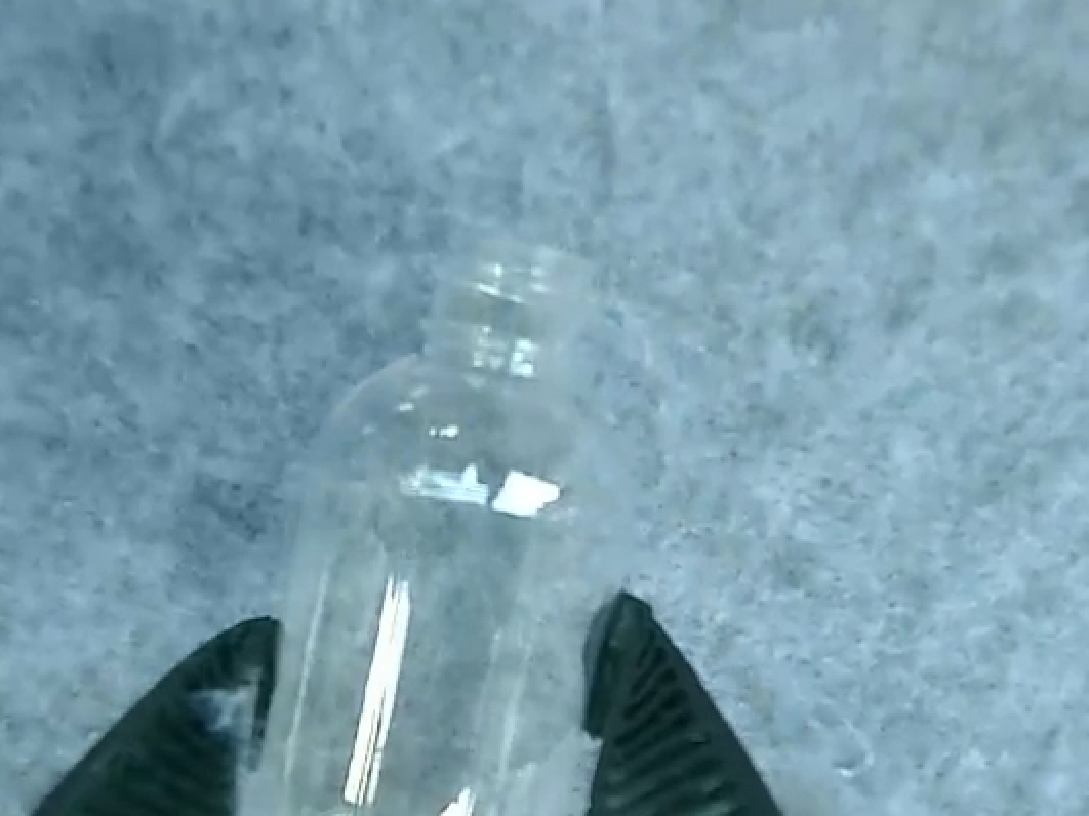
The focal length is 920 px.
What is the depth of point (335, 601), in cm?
13.0
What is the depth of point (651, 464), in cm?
13.2
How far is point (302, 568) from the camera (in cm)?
13.0
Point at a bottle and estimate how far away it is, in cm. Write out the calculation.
Pixel: (425, 749)
Opposite edges: (290, 588), (583, 627)
Apparent span = sqrt((583 - 290)**2 + (627 - 588)**2) = 296 px
True span ~ 4.2 cm
Distance from the camera = focal length * true span / apparent span = 920 * 4.2 / 296 = 13.1 cm
